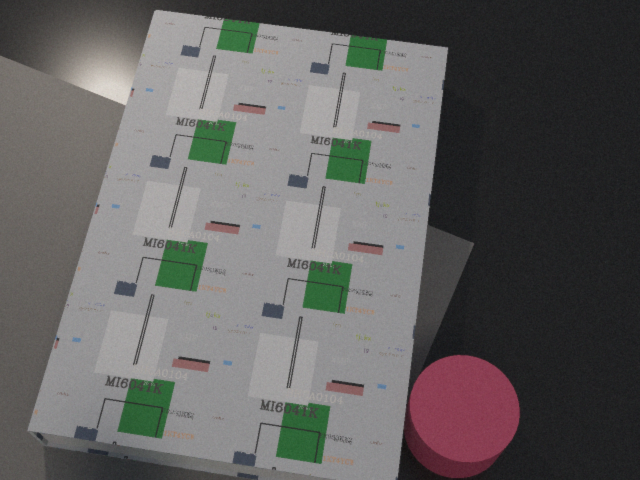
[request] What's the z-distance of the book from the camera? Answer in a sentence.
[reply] The distance from the camera to the book is 17.8 in.
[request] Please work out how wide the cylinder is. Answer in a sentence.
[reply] The physical width of the cylinder comes out to 1.9 in.
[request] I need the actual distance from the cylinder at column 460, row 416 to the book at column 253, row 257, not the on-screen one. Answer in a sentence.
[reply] From the cylinder at column 460, row 416 to the book at column 253, row 257 it is 5.0 in.
